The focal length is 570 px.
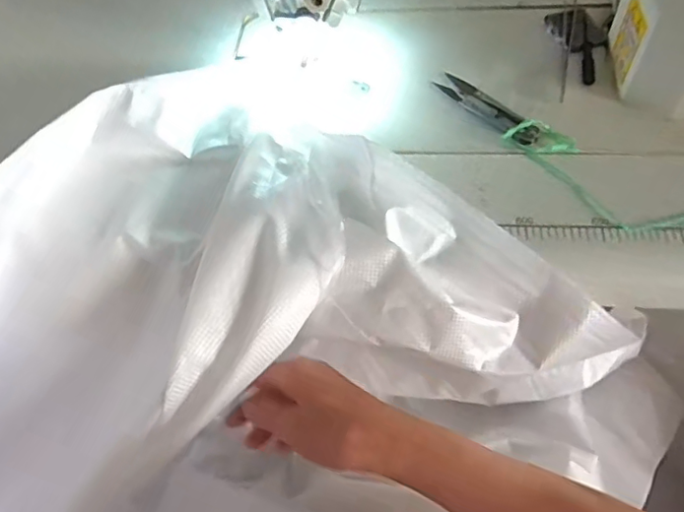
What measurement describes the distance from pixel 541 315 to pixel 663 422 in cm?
31.4

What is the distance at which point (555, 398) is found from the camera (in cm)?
54.0

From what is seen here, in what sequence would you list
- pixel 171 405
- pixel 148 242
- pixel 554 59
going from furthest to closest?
pixel 554 59 → pixel 148 242 → pixel 171 405

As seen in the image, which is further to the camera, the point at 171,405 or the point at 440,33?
the point at 440,33

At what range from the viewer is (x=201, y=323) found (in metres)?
0.36

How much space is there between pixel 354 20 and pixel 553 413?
40.6 centimetres

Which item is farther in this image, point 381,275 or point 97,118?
point 97,118

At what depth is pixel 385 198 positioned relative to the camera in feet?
1.22

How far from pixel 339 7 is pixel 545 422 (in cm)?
40.0

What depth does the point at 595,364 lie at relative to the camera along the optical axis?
535 millimetres

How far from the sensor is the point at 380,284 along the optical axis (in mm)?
371

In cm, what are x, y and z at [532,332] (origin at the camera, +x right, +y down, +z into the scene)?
(12.9, 5.1, 38.2)

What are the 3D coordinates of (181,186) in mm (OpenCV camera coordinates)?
(-119, -52, 421)

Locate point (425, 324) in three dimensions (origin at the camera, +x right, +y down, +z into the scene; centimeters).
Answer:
(5.5, 4.5, 37.3)

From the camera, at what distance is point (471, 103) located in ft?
1.46

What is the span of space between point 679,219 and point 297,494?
1.095 feet

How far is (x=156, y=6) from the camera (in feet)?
2.28

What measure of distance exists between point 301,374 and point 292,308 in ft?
0.14

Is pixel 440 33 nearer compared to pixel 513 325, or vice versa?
pixel 513 325

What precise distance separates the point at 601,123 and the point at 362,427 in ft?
0.94

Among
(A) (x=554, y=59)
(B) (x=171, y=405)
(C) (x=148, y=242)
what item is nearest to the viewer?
(B) (x=171, y=405)

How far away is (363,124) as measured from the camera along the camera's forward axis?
1.456 ft

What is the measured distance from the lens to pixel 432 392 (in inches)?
17.39
